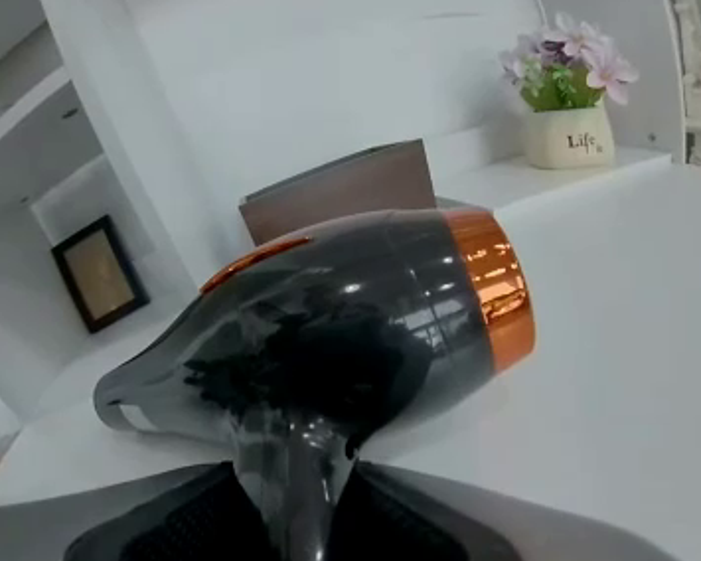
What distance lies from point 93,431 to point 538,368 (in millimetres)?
312

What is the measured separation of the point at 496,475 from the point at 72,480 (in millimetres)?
260

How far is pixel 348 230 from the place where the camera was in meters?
0.106

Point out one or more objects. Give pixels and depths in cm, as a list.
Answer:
- handle (297,510): 7.2 cm

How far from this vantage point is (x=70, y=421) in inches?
7.21

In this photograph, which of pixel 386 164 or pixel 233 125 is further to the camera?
pixel 233 125

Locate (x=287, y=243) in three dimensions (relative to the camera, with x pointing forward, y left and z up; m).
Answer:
(0.107, 0.023, 0.014)

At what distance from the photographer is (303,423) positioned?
0.088 m

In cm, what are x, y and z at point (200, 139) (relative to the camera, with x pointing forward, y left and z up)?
(38.4, 20.9, 21.3)

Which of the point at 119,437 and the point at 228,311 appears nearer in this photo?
the point at 228,311

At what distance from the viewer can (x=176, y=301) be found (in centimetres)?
36.4

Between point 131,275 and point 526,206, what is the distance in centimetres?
52.6

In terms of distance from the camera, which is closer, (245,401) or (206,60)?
(245,401)

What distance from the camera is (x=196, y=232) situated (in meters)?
0.278

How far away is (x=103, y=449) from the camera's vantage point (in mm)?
147

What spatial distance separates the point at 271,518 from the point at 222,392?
0.048 m

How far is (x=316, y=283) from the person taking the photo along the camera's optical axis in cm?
9.5

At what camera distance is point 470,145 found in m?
0.485
